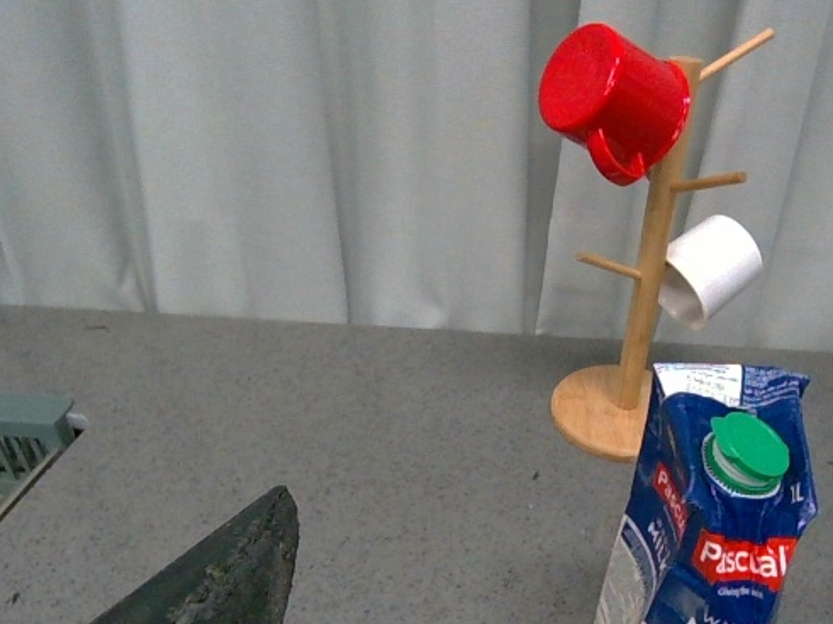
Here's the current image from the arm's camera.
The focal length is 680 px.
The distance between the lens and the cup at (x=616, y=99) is 0.39 m.
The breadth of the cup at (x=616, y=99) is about 0.09 m.
